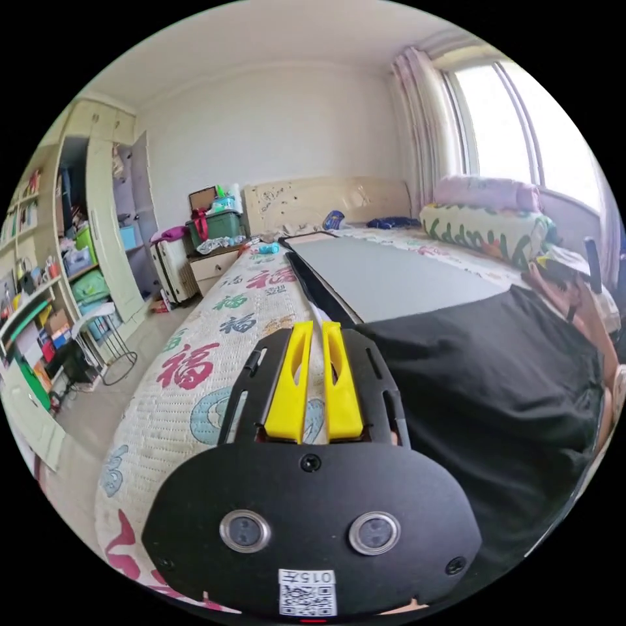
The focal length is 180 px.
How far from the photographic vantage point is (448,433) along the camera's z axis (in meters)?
0.15

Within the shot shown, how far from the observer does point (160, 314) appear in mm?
2126

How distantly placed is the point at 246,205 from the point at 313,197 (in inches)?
37.12

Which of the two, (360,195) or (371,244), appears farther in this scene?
(360,195)

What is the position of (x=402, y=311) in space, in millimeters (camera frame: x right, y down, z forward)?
(194, -14, 378)

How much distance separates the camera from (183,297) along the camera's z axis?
2057 millimetres

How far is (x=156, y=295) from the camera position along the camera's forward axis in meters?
2.26

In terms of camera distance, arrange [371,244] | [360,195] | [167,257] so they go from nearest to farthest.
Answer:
[371,244] → [167,257] → [360,195]

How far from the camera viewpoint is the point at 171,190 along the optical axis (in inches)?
67.76

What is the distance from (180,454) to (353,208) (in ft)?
9.61

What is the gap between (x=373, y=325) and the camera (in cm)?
33.1

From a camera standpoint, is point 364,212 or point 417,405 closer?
point 417,405

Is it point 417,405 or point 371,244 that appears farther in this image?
point 371,244

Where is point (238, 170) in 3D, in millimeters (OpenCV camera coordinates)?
(-1049, -2019, 1894)

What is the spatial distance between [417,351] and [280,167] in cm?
282.2

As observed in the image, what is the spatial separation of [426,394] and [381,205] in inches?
117.89

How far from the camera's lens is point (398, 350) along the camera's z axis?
10.79 inches

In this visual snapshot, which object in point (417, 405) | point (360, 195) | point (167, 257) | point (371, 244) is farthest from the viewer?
point (360, 195)

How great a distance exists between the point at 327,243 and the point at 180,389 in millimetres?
1324

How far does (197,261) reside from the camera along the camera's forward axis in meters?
1.73

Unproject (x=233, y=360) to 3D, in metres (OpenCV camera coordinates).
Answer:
(-0.161, 0.083, 0.336)

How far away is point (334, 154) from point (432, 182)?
4.679 ft

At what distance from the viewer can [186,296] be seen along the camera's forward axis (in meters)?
2.07
